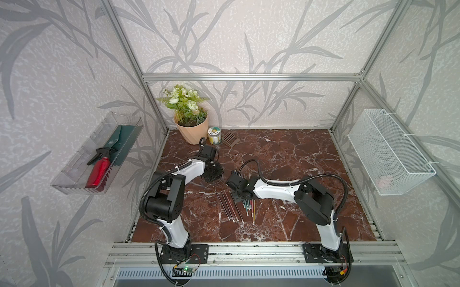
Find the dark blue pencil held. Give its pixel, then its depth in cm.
(233, 220), 83.8 cm
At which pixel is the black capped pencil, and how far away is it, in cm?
(242, 221), 83.8 cm
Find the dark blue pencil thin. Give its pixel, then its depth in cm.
(228, 218), 84.7 cm
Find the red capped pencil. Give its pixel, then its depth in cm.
(237, 220), 83.9 cm
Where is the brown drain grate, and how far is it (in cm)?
(229, 138), 114.7 cm
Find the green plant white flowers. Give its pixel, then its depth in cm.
(188, 112), 100.2 cm
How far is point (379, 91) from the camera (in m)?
0.872
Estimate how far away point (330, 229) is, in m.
0.554
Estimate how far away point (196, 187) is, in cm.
94.5
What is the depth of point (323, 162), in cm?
106.2
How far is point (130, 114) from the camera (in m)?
0.903
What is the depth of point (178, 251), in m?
0.639
